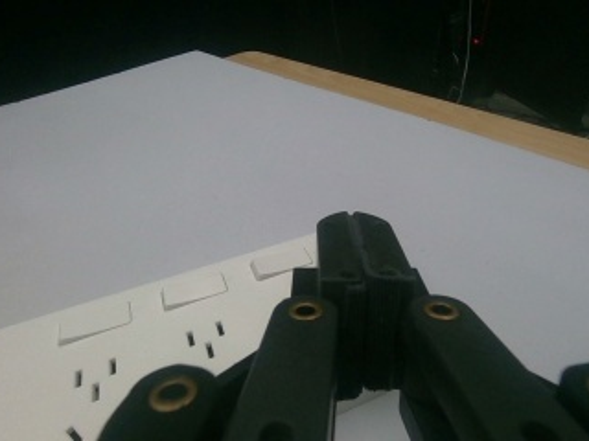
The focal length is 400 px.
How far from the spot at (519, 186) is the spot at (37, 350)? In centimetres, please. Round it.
That's roughly 31 centimetres.
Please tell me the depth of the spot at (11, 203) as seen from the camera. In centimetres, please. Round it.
The depth is 31 centimetres.
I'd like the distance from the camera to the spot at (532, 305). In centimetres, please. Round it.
21 centimetres.
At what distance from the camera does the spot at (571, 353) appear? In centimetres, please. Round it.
Looks like 18 centimetres.
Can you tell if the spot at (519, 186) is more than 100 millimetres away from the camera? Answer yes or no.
Yes.
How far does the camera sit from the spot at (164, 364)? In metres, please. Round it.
I'd say 0.16 metres.
